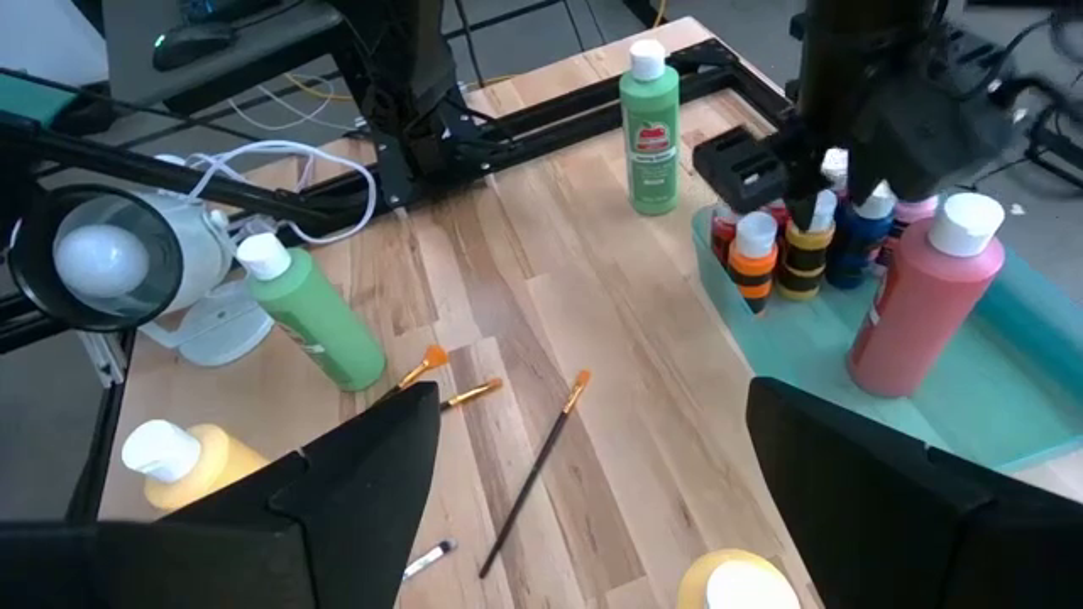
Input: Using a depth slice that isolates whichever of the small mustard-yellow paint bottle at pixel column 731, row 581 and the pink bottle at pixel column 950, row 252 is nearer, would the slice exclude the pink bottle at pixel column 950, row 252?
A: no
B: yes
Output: B: yes
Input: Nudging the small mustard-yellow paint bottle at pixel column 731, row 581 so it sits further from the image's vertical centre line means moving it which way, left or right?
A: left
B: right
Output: B: right
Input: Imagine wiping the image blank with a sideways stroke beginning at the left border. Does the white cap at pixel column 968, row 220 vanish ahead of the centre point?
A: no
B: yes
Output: A: no
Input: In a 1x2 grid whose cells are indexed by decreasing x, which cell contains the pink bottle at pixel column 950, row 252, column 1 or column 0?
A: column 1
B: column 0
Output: B: column 0
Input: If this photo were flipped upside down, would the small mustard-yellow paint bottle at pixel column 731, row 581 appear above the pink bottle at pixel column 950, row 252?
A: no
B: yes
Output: B: yes
